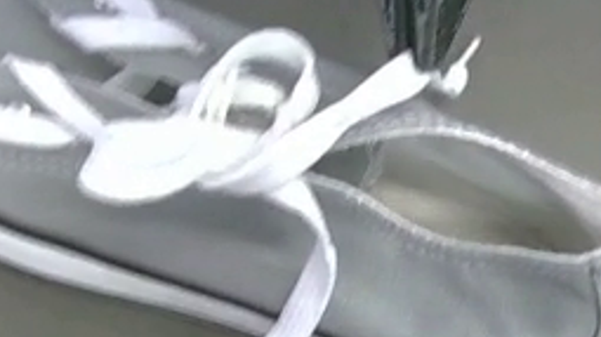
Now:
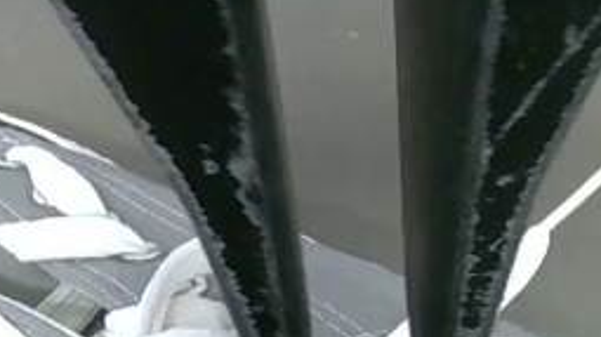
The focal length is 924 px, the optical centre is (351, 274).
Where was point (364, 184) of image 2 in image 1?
[331, 41]
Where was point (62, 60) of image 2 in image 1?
out of view
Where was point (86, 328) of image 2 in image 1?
[146, 104]
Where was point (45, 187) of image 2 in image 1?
out of view
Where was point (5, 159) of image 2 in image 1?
out of view
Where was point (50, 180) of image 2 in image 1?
out of view
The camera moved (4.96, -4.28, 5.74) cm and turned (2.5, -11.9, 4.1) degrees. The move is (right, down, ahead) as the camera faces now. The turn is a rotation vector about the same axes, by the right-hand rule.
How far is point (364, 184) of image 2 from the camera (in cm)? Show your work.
Same point in image 1: (331, 41)
Lens distortion: small
Corrected for the turn = (331, 41) rotated by (-2.5, 11.9, -4.1) degrees = (509, 75)
Shift in x = 509 - 364 = 145 px
Pixels from centre = 509 - 351 = 158 px
Depth = (focal length × move right - pixels from centre × move ahead) / shift = (924 × 4.96 - 158 × 5.74) / 145 = (4583.04 - 906.92) / 145 = 3676.12 / 145 = 25.4 cm
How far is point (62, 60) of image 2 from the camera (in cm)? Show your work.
Same point in image 1: out of view, so can't triangulate
Depth ≈ 28.3 cm
